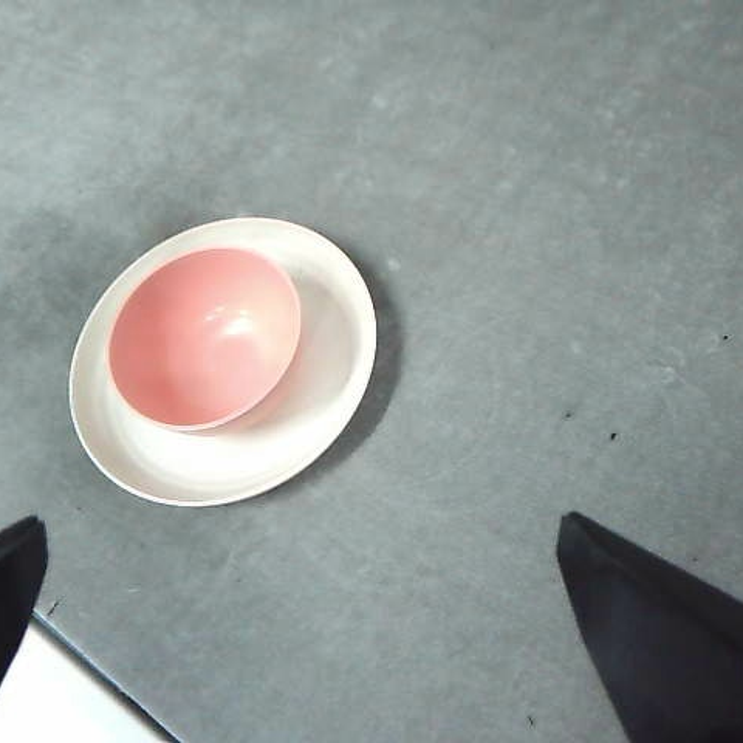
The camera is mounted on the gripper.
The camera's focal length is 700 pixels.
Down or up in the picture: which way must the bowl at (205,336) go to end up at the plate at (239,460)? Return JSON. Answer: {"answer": "down"}
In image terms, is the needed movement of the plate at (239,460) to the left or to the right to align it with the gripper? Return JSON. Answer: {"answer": "right"}
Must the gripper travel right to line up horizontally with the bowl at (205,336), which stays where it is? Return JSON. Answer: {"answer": false}
